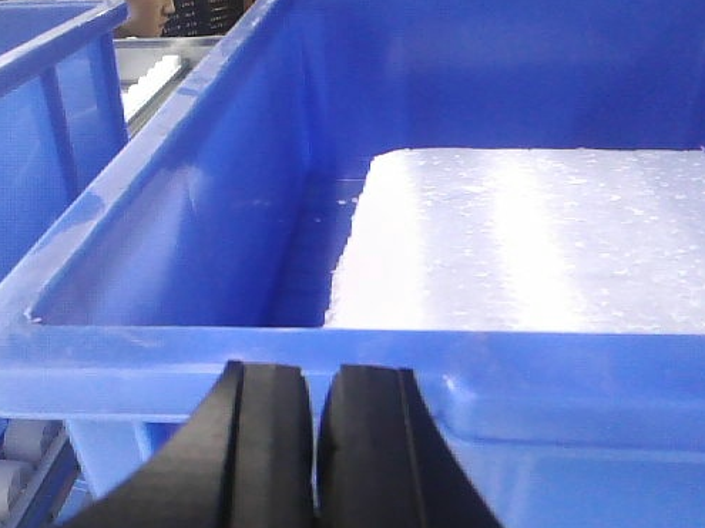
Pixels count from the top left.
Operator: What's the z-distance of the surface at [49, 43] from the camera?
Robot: The distance between the lens and the surface at [49, 43] is 41.1 cm.
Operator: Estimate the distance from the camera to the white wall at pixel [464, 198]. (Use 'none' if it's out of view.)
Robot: none
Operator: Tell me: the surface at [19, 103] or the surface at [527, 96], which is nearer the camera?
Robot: Of the surface at [19, 103] and the surface at [527, 96], nearest the camera position is the surface at [19, 103].
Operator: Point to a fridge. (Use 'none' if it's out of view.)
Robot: none
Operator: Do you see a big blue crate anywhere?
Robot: yes
